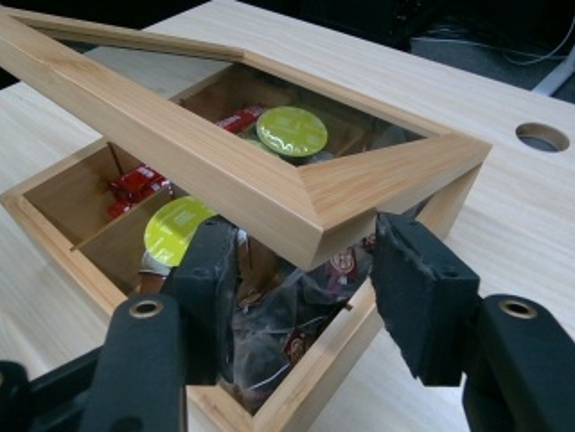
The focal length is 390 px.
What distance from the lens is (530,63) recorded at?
1.76 meters

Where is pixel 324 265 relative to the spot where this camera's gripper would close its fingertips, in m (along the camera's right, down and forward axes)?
(0.016, 0.021, 0.102)

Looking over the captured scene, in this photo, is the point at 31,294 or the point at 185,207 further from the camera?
the point at 31,294

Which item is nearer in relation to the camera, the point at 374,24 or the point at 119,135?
the point at 119,135

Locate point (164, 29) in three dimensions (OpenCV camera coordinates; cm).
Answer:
(-18.7, -28.3, 58.4)

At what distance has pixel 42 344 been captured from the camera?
0.26m

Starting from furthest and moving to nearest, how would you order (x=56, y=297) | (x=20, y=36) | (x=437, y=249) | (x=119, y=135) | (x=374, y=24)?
(x=374, y=24), (x=56, y=297), (x=20, y=36), (x=119, y=135), (x=437, y=249)

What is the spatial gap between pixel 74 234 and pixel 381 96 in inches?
13.96

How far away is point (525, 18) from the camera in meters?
1.55

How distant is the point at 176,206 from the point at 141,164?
0.10 metres

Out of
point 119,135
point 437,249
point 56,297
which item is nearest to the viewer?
point 437,249

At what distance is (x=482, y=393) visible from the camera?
6.6 cm

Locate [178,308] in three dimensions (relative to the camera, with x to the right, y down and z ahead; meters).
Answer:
(-0.018, 0.016, 0.066)

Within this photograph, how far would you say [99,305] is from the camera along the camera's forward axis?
0.19 meters

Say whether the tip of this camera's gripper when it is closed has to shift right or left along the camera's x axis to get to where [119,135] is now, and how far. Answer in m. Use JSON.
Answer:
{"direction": "left", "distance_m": 0.059}

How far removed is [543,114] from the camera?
43.5 centimetres

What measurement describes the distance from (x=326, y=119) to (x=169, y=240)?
6.18 inches

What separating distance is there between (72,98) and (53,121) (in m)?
0.35

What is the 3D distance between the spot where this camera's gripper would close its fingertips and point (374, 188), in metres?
0.03

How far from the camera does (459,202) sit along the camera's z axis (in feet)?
0.87

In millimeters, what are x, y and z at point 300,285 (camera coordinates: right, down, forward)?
(8, 41, 234)

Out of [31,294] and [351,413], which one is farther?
[31,294]

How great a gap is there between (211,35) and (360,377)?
0.52 metres

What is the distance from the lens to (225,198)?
0.10 meters

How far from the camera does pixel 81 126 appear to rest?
1.378 feet

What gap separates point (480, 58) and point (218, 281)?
6.812 feet

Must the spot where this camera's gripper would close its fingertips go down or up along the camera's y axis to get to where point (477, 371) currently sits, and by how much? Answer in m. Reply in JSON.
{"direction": "down", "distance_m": 0.020}
